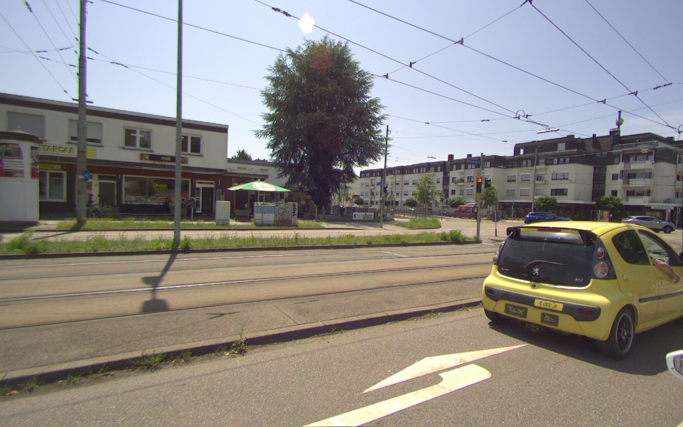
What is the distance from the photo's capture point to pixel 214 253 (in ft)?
31.5

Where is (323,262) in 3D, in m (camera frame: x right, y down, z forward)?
(-0.53, 1.12, 8.77)

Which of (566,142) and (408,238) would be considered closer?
(408,238)

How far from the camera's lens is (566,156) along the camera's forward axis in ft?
206

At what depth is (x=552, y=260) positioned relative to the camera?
13.4 ft

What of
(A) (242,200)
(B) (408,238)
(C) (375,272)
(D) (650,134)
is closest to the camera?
(C) (375,272)

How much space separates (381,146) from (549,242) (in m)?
37.2

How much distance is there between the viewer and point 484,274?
4969 millimetres

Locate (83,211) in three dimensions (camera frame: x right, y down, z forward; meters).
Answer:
(-15.52, -0.27, 20.89)

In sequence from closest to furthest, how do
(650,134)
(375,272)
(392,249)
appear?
(375,272), (392,249), (650,134)

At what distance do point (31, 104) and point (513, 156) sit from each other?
73.9m

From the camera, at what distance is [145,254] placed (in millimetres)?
9009

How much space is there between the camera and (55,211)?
22.4 m

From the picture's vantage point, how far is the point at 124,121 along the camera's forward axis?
23.5 m

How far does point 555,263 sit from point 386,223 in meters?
24.4

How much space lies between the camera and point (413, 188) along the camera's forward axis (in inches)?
3097

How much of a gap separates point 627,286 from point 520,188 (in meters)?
73.6

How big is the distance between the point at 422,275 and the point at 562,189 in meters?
73.1

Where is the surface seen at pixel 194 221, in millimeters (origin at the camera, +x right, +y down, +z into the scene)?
(-8920, 295, 20895)

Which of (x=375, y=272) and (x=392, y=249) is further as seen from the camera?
(x=392, y=249)

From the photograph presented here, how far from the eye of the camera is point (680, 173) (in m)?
62.0

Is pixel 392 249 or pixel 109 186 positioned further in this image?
pixel 109 186

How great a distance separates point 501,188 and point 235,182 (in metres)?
61.0
